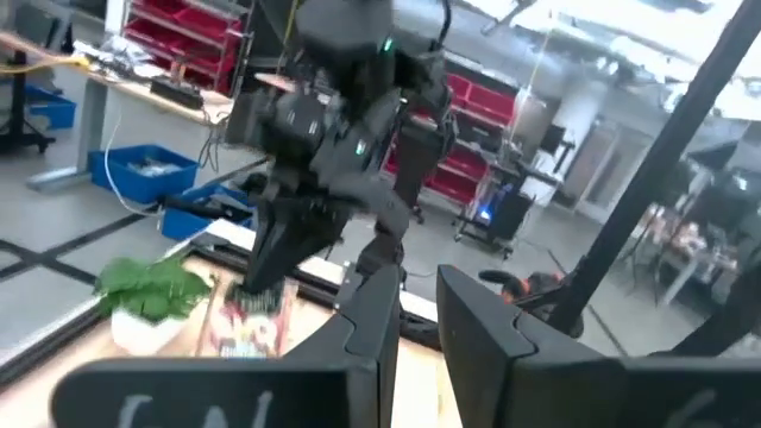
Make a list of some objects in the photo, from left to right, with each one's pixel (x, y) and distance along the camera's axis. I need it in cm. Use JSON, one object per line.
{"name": "blue plastic bin", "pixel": [60, 111], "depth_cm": 279.8}
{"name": "blue plastic bin", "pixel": [134, 187], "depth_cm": 242.0}
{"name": "white pot", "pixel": [137, 335], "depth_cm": 50.3}
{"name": "red storage bin", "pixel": [150, 35], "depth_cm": 435.6}
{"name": "green leafy plant", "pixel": [155, 293], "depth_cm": 47.9}
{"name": "blue plastic bin", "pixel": [178, 225], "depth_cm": 225.8}
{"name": "red storage bin", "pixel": [201, 55], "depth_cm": 438.8}
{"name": "red storage bin", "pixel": [203, 23], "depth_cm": 429.7}
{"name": "wooden workbench", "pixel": [217, 106], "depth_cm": 218.8}
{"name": "wooden workbench", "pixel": [423, 395], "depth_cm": 65.4}
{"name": "red storage bin", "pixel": [478, 111], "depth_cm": 408.6}
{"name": "red storage bin", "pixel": [500, 104], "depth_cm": 406.5}

